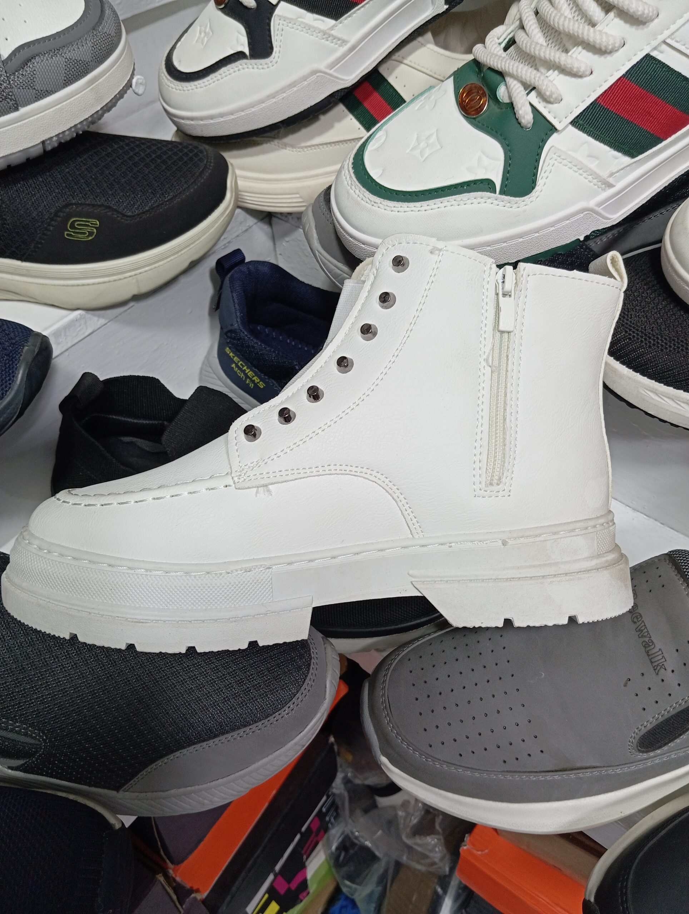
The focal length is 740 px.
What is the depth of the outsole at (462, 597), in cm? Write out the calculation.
Opposite edges: (3, 593), (629, 577)
Physical size ≈ 30.7 cm
Size in pixels = √((629 - 3)² + (593 - 577)²) = 626 px
Depth = focal length · physical size / size in pixels = 740 · 30.7 / 626 = 36.3 cm
